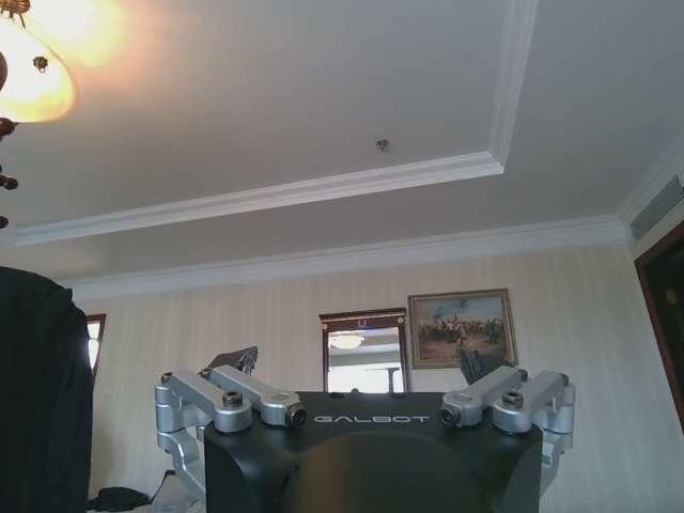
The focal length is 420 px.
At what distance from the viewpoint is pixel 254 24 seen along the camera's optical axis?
1.81 metres

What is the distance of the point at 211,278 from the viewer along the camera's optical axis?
422.8 cm

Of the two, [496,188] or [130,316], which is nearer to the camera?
[496,188]

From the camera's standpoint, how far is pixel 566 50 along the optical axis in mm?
1854

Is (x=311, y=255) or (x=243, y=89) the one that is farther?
(x=311, y=255)

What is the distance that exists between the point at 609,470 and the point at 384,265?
2.23 metres

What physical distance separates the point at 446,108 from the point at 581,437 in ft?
8.14

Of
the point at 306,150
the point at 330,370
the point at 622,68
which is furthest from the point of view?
the point at 330,370

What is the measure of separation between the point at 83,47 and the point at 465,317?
121.04 inches

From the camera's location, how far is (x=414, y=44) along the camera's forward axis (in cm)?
192.7

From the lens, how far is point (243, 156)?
2.70m

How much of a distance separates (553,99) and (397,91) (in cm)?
80.1

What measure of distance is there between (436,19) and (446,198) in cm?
145.4

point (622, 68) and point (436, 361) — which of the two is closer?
point (622, 68)

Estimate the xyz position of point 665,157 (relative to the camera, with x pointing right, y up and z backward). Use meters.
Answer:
(2.064, 0.642, -2.619)

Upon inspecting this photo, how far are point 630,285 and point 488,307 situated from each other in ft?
3.50

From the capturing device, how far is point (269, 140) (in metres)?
2.57

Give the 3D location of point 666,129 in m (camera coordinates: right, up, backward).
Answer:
(1.889, 0.745, -2.390)

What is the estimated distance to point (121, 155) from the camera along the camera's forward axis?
104.68 inches

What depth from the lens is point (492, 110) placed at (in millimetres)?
2362

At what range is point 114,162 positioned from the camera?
8.963ft

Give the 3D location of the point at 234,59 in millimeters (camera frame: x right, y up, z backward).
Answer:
(-491, 953, -1982)

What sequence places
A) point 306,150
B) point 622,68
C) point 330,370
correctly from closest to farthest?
point 622,68 → point 306,150 → point 330,370
